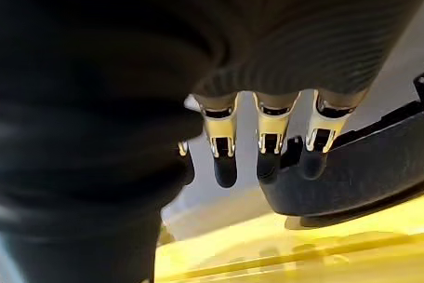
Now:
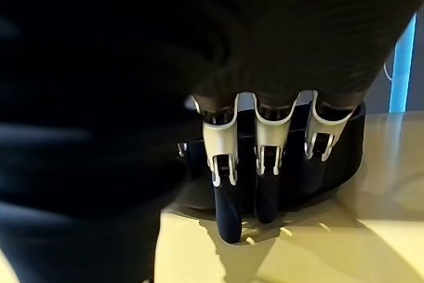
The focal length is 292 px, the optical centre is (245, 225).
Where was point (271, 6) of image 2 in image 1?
on the gripper
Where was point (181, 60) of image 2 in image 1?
on the gripper
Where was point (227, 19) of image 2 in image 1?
on the gripper
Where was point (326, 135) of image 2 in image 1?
on the gripper
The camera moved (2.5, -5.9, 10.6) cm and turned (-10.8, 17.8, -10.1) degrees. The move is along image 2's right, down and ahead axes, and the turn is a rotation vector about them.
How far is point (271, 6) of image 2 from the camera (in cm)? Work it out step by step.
In image 1: it moves with the camera, so can't triangulate
Depth by eye ≈ 5.5 cm
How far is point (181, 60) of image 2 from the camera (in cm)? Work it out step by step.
In image 1: it moves with the camera, so can't triangulate
Depth by eye ≈ 5.0 cm
